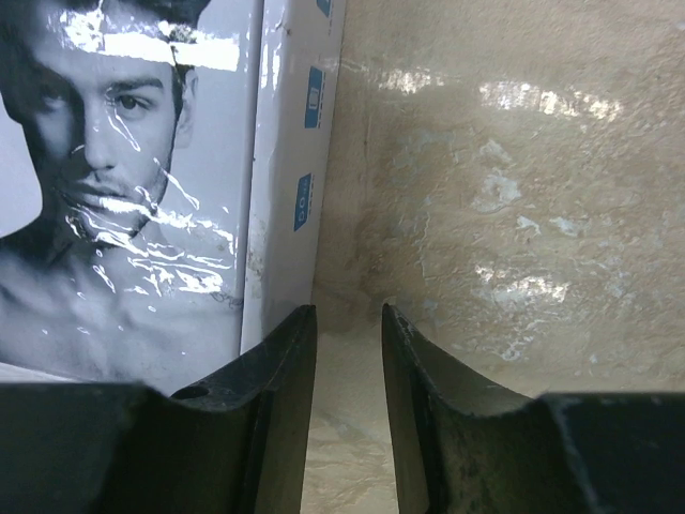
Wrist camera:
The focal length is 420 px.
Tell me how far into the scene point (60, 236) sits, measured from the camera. 11.1 cm.
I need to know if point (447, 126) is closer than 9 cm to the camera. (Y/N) N
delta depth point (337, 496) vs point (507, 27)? Looks like 7.2 cm.
